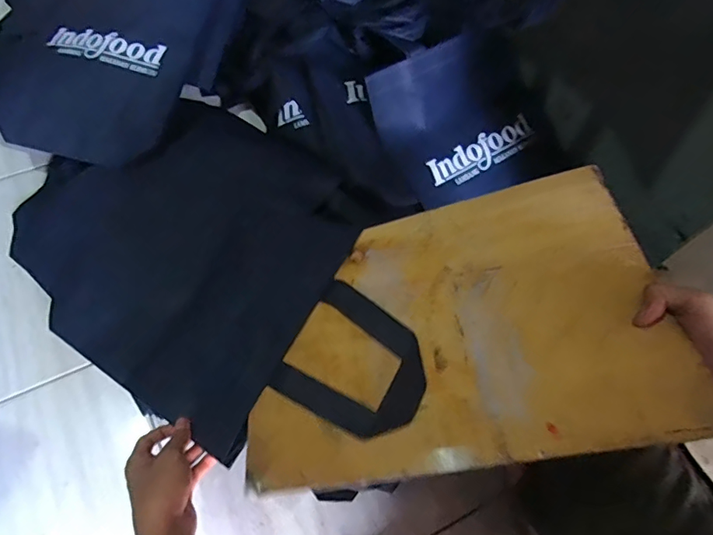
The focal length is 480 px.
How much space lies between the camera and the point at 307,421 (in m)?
0.461

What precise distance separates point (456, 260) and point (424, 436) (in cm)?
18.7

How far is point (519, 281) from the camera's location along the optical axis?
0.490 meters

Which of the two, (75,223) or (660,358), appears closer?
(660,358)

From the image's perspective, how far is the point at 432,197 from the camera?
75.5 cm

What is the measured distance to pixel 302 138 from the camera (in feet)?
2.596

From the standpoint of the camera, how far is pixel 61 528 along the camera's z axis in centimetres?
56.9

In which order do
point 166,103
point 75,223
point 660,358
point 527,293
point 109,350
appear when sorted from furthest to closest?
1. point 166,103
2. point 75,223
3. point 109,350
4. point 527,293
5. point 660,358

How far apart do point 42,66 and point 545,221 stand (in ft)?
2.722

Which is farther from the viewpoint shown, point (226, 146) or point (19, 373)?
point (226, 146)

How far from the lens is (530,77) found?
2.710ft

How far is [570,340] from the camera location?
44.6 cm

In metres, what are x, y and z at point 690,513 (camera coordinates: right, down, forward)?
(0.328, 0.243, 0.501)

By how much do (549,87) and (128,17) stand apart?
2.372 feet

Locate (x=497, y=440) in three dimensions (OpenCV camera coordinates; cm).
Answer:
(11.6, 14.4, 40.9)

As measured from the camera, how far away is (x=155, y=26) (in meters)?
0.790

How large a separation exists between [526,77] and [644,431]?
627 mm

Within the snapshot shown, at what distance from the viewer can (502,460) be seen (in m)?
0.402

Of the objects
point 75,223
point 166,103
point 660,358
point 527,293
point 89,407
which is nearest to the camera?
point 660,358

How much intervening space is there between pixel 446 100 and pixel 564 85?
7.92 inches

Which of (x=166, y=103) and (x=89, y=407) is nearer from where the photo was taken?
(x=89, y=407)

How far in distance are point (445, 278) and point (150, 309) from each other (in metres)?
0.359

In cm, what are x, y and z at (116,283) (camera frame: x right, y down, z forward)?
(-32.0, 2.1, 61.2)
